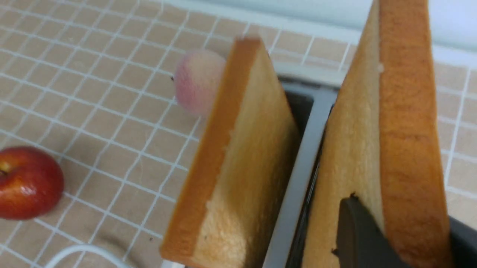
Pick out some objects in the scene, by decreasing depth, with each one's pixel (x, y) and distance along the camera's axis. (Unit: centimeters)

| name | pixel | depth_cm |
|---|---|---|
| pink peach | [197, 77] | 39.7 |
| red apple | [32, 183] | 36.9 |

